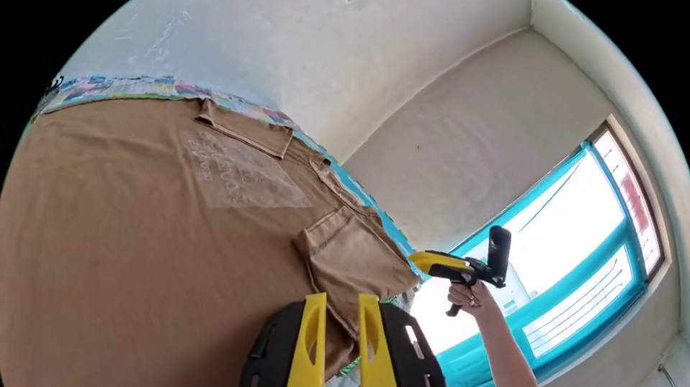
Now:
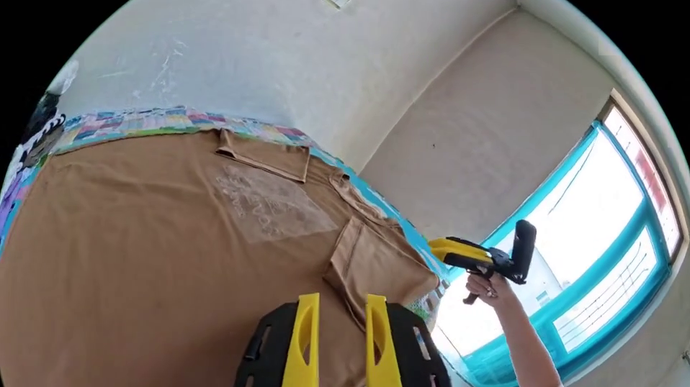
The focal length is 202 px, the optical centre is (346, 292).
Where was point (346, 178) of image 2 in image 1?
[327, 162]
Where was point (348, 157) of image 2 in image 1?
[331, 148]
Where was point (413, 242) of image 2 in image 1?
[390, 233]
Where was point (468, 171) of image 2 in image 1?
[450, 175]
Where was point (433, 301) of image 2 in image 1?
[409, 295]
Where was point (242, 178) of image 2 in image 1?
[216, 144]
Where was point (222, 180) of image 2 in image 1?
[194, 144]
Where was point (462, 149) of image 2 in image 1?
[446, 153]
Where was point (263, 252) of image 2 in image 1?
[224, 218]
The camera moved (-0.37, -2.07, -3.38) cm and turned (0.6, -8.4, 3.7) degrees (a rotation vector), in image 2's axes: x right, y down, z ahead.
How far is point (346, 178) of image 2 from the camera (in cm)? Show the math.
In image 1: (327, 162)
Lens distortion: too large to triangulate
Depth by eye ≈ 57.2 cm
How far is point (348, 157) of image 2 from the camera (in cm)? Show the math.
In image 1: (331, 148)
Lens distortion: too large to triangulate
Depth by eye ≈ 128.9 cm
